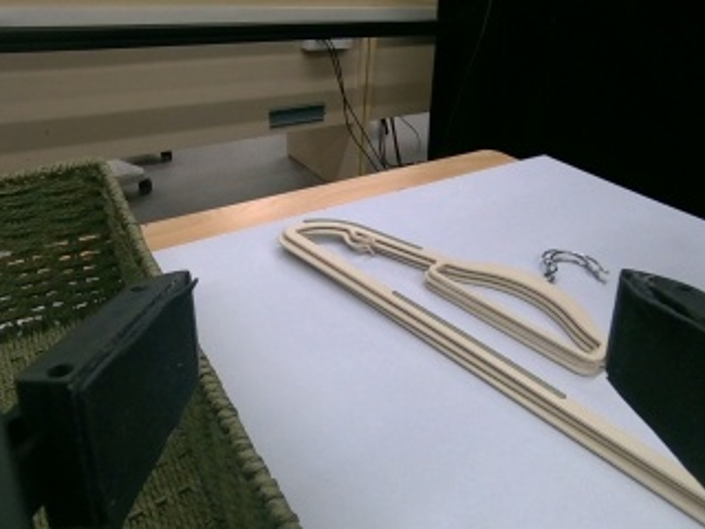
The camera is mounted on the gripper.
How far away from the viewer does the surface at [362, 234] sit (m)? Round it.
About 0.48 metres from the camera.
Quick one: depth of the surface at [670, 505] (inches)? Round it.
Around 10 inches.
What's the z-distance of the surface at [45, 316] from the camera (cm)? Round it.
Depth: 35 centimetres.
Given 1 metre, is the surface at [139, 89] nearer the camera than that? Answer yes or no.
No.
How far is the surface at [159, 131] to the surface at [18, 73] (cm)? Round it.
Roughly 36 centimetres.
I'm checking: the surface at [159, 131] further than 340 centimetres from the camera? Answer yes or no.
No.
